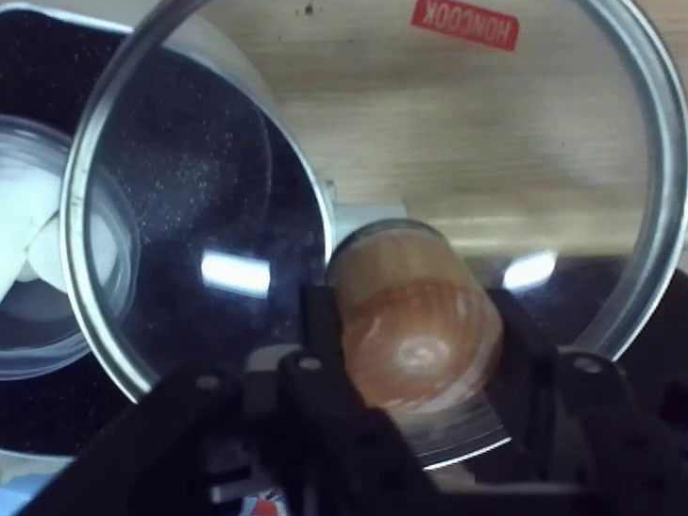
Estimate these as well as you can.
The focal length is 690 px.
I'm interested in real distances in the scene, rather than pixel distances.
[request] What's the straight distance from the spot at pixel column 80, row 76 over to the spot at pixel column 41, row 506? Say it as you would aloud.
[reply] Seven inches
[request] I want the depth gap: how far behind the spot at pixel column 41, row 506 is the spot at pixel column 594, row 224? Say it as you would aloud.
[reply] Five inches
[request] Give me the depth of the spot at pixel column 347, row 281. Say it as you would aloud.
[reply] Six inches
